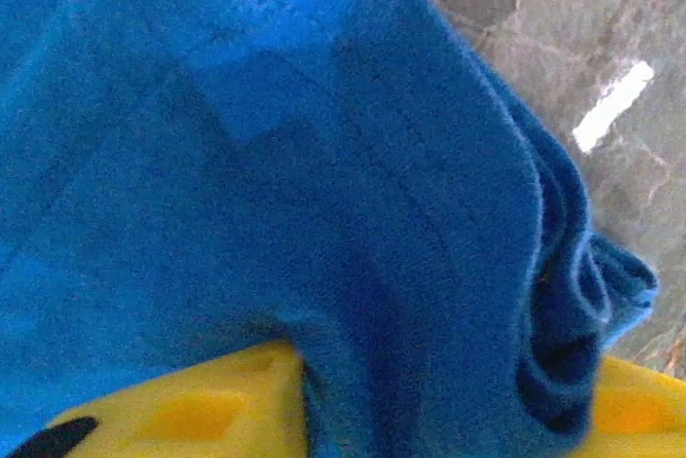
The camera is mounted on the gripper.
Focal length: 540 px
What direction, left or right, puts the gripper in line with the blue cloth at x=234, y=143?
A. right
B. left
B. left
